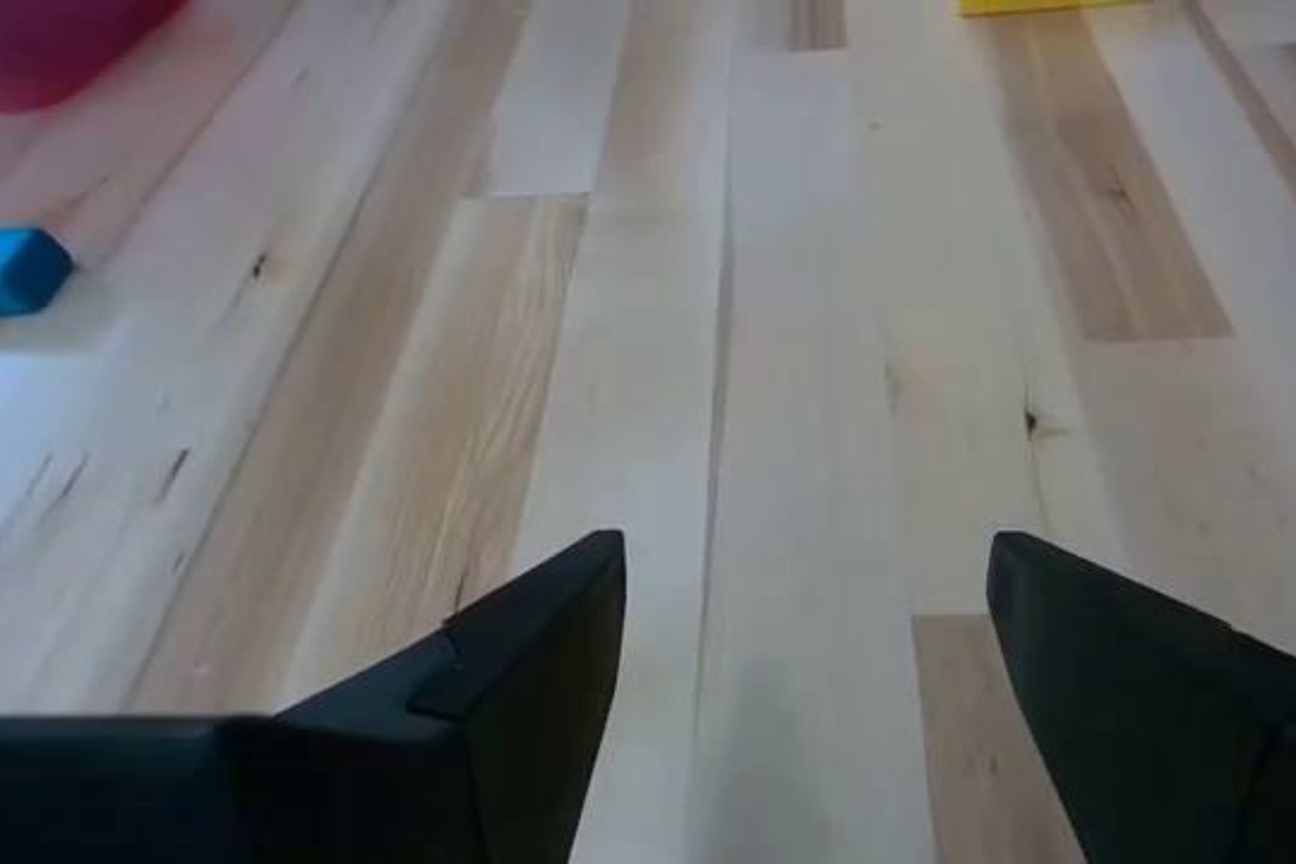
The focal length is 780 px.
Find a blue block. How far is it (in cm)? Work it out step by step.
Location: (20, 265)
Endpoints: (19, 229), (19, 313)
Span in the image = 313 - 229 = 84 px
Actual span ≈ 2.6 cm
Distance from the camera = focal length · actual span / span in the image = 780 · 2.6 / 84 = 24.1 cm
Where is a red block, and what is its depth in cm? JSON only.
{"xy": [42, 44], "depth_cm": 30.1}
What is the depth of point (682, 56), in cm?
29.7
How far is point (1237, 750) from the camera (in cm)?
6.2
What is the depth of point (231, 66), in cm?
31.9
